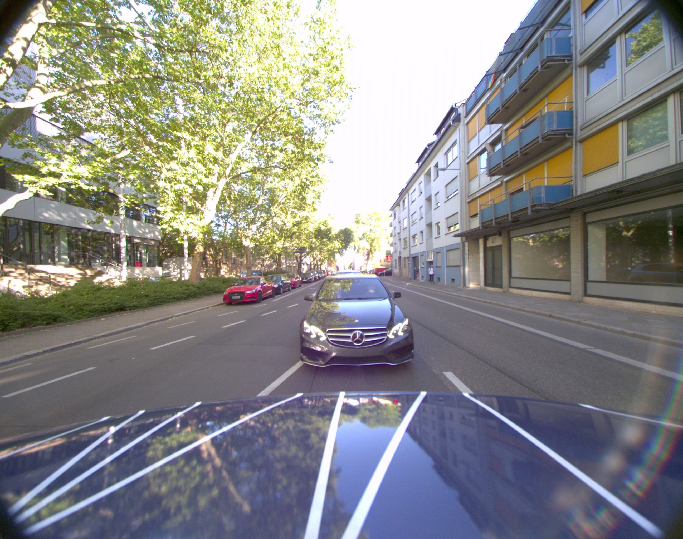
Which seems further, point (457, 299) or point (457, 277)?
point (457, 277)

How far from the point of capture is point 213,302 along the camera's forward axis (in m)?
13.8

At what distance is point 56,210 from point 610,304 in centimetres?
3231

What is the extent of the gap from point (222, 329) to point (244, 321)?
1.31 metres

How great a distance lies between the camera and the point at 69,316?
784 centimetres

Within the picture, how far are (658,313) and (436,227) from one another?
17253mm

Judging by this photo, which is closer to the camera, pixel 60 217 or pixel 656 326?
pixel 656 326

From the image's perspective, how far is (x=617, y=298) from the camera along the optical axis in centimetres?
779

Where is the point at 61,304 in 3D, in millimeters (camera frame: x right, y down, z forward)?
(-9612, 1096, 8195)

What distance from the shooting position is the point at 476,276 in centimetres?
1689

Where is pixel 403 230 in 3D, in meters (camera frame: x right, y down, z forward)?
(9.14, -6.30, 36.11)

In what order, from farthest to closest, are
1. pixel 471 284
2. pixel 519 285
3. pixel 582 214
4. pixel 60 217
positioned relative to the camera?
pixel 60 217 → pixel 471 284 → pixel 519 285 → pixel 582 214

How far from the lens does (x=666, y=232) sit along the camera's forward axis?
1267 cm

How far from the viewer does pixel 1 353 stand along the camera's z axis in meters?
5.42

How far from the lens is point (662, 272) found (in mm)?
12695

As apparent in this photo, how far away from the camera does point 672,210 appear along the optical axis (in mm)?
6437

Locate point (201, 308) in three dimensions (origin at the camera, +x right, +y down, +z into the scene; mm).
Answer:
(-6758, 1756, 11467)

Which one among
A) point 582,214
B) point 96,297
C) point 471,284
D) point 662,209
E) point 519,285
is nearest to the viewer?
point 662,209

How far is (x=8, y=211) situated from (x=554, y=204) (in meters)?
17.4

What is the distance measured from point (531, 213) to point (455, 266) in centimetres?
989

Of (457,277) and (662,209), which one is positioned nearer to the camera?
(662,209)

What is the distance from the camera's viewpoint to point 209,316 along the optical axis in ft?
32.9

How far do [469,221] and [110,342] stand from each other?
19.2m
